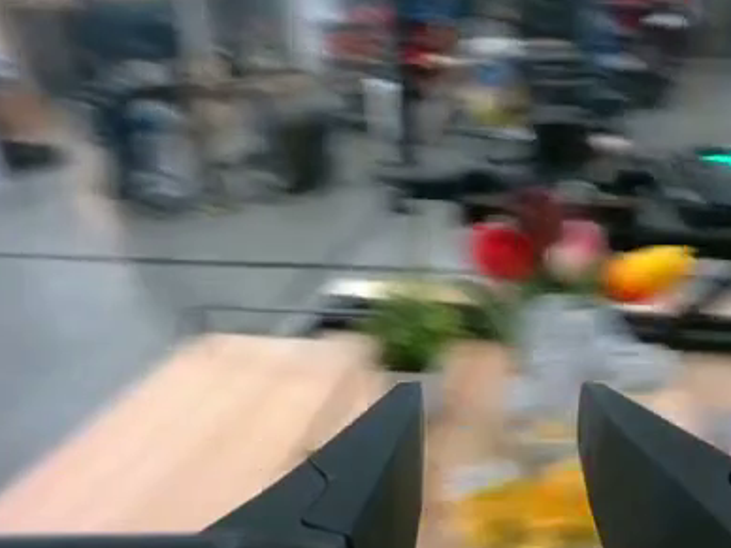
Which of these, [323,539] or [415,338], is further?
[415,338]

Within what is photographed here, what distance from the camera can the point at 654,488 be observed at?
2.75 inches

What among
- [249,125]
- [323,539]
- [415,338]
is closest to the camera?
[323,539]

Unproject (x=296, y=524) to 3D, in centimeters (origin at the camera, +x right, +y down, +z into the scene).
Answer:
(-0.7, 2.5, 6.0)

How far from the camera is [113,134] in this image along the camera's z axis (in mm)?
4211

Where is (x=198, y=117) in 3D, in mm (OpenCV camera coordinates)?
(-1083, -1030, 4279)

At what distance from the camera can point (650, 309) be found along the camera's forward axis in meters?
0.800

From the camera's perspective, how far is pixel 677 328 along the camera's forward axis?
30.58 inches

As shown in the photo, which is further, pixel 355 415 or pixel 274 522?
pixel 355 415

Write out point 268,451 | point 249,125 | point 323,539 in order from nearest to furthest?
point 323,539 → point 268,451 → point 249,125

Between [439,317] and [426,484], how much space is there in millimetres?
187

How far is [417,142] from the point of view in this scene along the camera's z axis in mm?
1260

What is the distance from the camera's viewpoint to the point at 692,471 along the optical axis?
0.066 m

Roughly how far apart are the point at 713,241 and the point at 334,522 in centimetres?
104.3

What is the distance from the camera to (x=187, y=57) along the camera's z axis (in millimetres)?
4215

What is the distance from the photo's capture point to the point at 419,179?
51.08 inches

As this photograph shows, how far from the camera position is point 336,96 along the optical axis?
14.394 ft

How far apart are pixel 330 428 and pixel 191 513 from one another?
12.1 cm

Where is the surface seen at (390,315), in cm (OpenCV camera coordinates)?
(3.1, 4.8, 69.6)

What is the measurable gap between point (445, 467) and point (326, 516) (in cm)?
62.2

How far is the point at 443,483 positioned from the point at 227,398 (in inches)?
9.48

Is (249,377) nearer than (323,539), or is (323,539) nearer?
(323,539)

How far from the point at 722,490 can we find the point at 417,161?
1.251 meters
